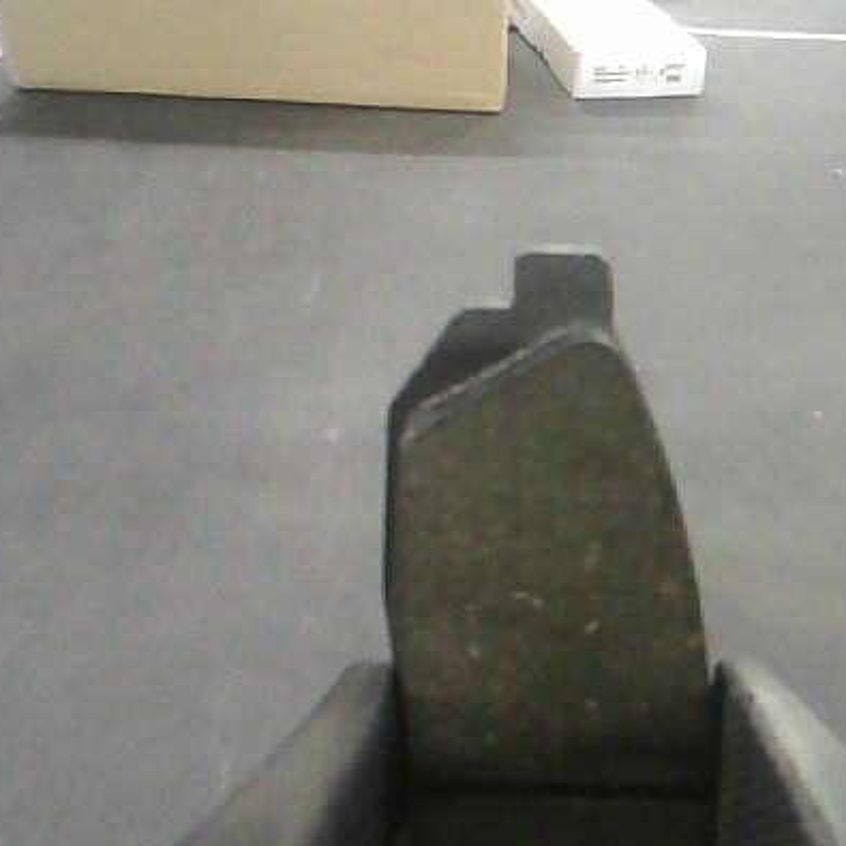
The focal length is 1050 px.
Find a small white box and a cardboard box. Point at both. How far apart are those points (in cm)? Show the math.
Small white box: at (611, 48), depth ≈ 103.2 cm
Cardboard box: at (324, 52), depth ≈ 94.1 cm
Difference across the image ≈ 26.2 cm
Depth difference = 103.2 − 94.1 = 9.1 cm
Total distance = √(difference across the image² + depth difference²) = √(26.2² + 9.1²) = 27.7 cm
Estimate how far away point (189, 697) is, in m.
0.41
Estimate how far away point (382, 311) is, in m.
0.66
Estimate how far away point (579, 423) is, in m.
0.12
